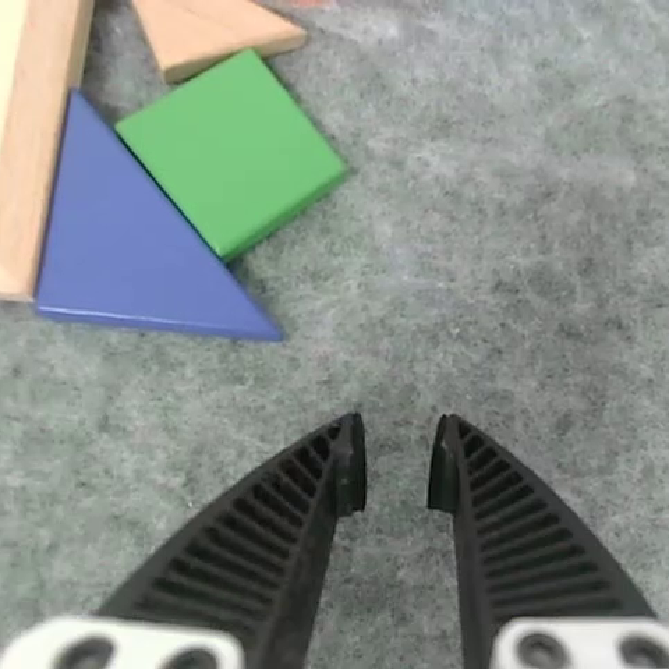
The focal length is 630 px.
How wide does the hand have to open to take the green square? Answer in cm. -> 4 cm
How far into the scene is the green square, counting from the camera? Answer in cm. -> 14 cm
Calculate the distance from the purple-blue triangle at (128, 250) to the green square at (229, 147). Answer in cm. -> 3 cm
